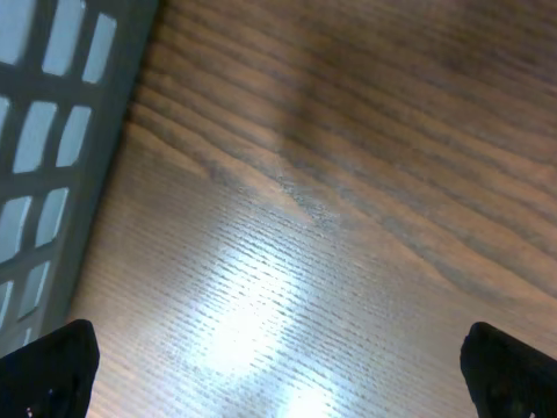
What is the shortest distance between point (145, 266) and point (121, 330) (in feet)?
0.148

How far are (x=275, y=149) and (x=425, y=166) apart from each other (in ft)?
0.242

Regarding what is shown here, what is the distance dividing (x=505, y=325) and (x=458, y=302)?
2.5 centimetres

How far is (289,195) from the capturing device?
7.69 inches

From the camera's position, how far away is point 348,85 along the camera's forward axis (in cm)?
18.2

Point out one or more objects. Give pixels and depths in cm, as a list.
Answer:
- dark wooden table [449,174]: 18.0 cm

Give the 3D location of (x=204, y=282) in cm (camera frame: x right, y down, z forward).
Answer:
(-4.1, 4.1, 21.1)

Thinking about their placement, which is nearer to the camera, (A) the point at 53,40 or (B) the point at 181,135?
(A) the point at 53,40

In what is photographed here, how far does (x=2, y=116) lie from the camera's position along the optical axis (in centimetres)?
11.4

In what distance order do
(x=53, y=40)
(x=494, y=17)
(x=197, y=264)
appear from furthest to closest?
1. (x=197, y=264)
2. (x=494, y=17)
3. (x=53, y=40)

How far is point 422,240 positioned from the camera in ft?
0.611

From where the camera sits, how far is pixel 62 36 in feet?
0.413

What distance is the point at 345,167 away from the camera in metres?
0.188

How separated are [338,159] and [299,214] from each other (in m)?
0.034

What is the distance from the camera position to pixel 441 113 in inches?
6.95

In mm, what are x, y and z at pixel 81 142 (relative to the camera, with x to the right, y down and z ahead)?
(-86, -29, 164)

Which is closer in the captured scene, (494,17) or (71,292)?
(494,17)

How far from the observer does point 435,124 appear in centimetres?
17.8
